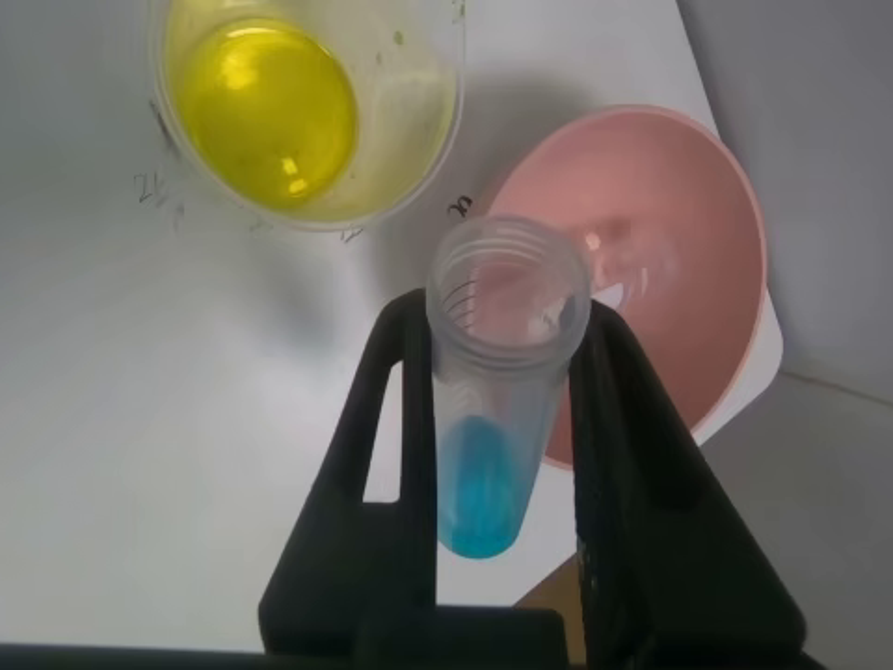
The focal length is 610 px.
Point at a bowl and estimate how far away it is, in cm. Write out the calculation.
Location: (391, 40)
Endpoints: (162, 115), (458, 115)
Span in the image = 458 − 162 = 296 px
True span ≈ 12.1 cm
Depth = focal length × true span ÷ span in the image = 610 × 12.1 ÷ 296 = 24.9 cm
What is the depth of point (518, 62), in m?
0.283
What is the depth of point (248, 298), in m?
0.258
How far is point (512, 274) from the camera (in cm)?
12.2
